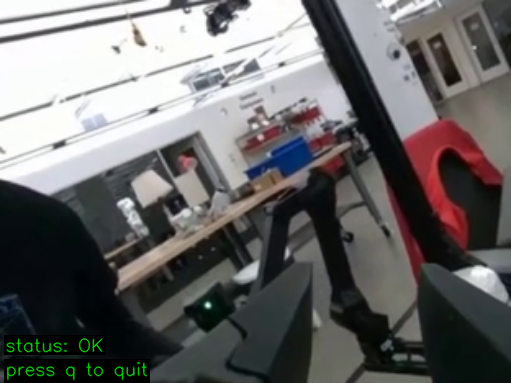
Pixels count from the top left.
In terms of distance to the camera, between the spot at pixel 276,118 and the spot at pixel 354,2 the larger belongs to the spot at pixel 276,118.
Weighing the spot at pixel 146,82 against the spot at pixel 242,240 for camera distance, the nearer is the spot at pixel 242,240.
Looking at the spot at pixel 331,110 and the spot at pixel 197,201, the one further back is the spot at pixel 331,110.
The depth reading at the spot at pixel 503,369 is 6 cm.
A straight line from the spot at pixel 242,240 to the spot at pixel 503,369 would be 370 cm long.
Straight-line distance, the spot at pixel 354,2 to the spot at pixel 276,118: 150 cm.
